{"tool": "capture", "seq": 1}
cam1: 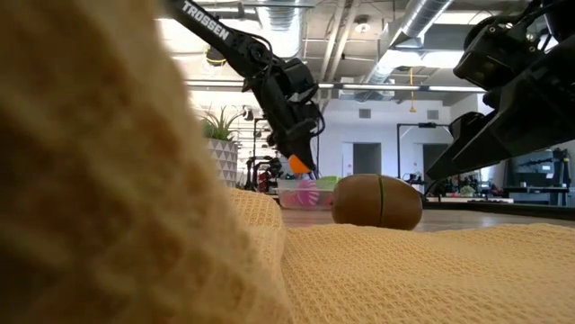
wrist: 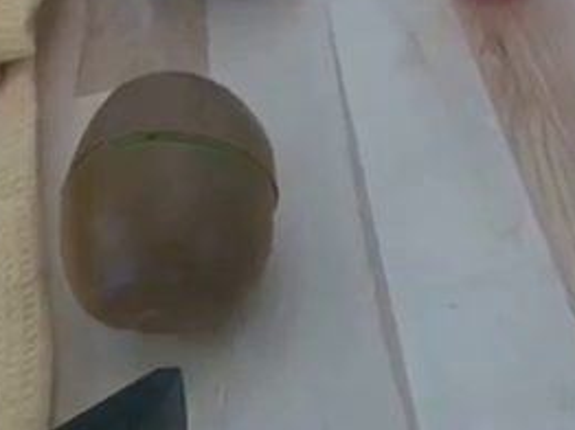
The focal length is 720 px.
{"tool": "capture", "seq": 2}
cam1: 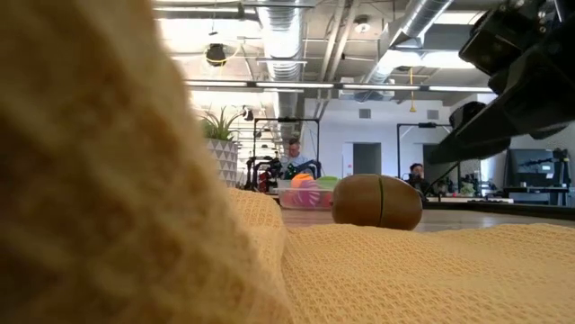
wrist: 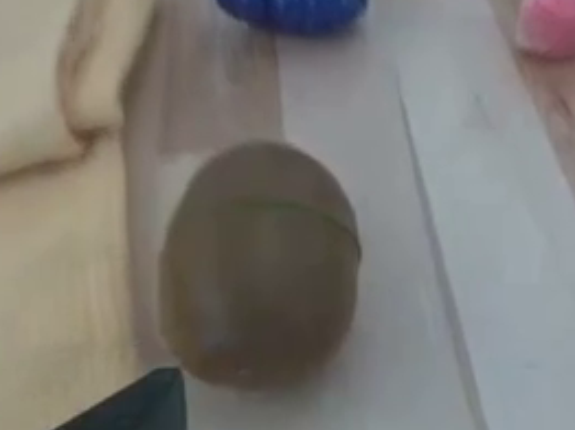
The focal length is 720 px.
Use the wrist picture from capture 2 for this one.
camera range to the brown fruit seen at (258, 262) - 165 mm
